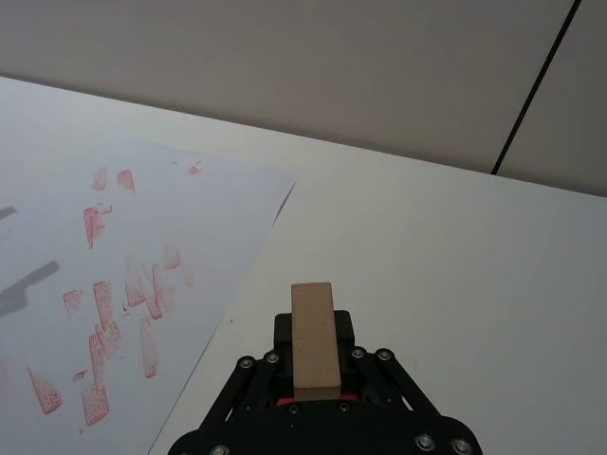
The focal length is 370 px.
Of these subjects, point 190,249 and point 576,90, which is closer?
point 190,249

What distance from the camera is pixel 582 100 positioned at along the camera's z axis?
32.4cm

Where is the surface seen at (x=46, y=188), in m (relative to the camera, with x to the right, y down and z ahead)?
(-0.224, -0.034, 0.320)

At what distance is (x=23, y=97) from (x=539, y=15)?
1.674ft

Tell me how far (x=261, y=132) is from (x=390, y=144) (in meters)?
0.136

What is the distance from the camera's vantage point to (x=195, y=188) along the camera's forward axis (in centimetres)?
33.0

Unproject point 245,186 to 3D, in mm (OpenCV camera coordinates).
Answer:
(-54, -37, 336)

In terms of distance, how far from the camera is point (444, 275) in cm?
28.8

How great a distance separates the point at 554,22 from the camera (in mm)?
295

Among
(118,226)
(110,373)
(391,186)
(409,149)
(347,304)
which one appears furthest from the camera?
(409,149)

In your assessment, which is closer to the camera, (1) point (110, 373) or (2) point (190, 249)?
(1) point (110, 373)

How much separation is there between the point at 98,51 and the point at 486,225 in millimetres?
440

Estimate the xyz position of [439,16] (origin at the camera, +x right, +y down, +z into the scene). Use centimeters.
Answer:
(11.3, -17.8, 31.1)

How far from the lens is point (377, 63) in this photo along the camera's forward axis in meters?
0.346

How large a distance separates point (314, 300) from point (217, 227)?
0.170m

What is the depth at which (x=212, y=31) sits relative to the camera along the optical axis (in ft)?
1.197

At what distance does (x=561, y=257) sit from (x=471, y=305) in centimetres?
9.8

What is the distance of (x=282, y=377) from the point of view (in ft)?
0.453

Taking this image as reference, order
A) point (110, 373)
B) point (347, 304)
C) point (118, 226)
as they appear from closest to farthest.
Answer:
point (110, 373), point (347, 304), point (118, 226)

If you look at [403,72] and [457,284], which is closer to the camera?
[457,284]

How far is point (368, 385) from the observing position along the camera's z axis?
129mm

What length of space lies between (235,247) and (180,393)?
0.367ft

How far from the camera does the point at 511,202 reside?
1.106ft
